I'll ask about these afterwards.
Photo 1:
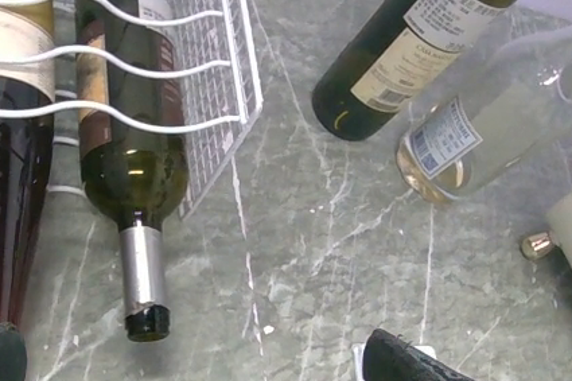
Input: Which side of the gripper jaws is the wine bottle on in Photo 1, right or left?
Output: right
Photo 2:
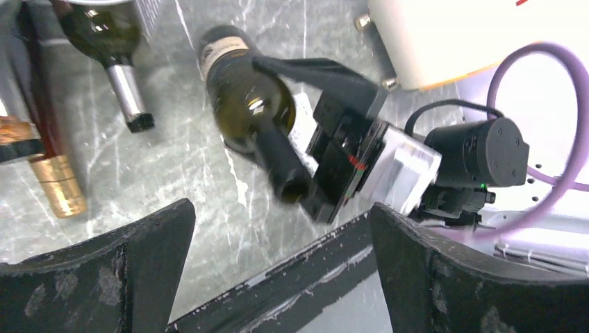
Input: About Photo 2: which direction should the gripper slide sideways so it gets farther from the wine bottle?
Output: right
